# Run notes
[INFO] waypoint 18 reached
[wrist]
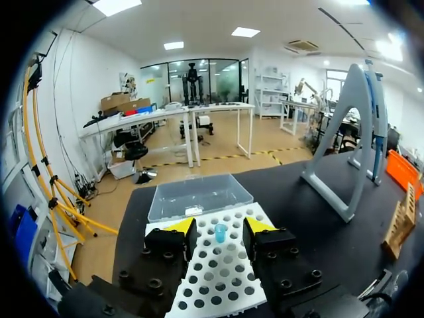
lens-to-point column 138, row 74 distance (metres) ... 3.750
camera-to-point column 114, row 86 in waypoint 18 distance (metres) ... 2.316
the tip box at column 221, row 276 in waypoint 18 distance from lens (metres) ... 0.088
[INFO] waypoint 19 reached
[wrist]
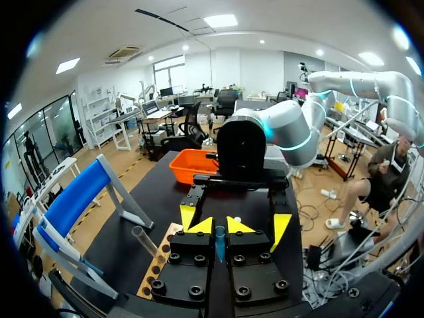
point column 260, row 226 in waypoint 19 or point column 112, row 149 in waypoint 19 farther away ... point column 112, row 149 in waypoint 19
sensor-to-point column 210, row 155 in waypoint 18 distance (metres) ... 2.114
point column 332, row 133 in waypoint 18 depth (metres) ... 0.197
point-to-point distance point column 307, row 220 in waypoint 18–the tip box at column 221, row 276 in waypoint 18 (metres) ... 0.183
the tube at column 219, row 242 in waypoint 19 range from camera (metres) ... 0.103
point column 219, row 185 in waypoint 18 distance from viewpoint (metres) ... 0.246
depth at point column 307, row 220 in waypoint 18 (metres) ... 0.195
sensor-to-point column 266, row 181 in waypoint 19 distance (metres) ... 0.186
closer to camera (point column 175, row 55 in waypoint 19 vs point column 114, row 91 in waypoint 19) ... point column 114, row 91 in waypoint 19
